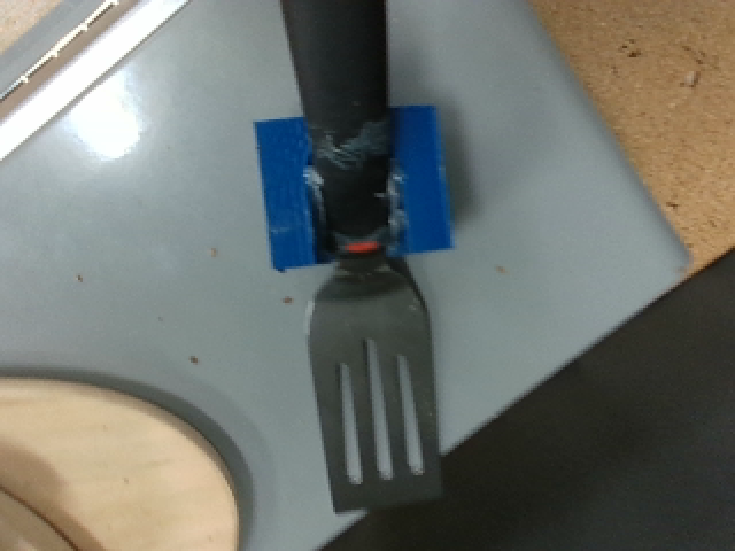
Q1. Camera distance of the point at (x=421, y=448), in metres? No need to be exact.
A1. 0.26

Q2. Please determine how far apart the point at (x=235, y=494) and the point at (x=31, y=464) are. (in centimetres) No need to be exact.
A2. 7

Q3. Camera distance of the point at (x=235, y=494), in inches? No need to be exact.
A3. 10

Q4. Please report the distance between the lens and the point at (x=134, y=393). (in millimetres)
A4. 243

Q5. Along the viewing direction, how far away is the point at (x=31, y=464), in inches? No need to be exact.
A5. 9

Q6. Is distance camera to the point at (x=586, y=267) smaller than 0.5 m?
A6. yes

